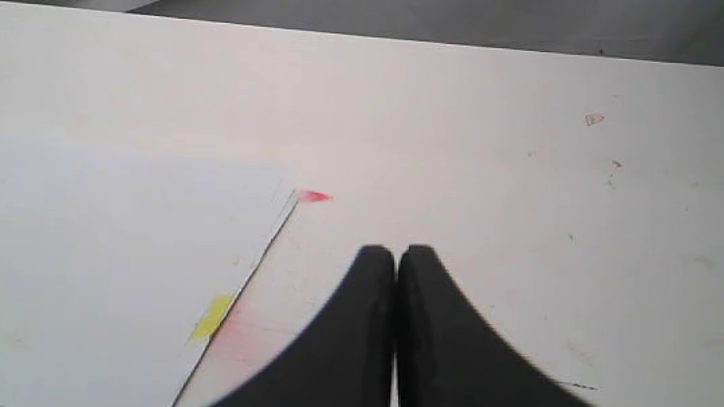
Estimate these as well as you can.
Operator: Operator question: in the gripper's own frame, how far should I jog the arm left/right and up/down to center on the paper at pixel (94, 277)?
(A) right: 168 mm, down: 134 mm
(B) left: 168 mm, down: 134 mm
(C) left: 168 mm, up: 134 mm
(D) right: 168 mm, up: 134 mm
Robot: B
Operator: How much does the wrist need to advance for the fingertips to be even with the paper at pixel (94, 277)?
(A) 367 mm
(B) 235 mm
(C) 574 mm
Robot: B
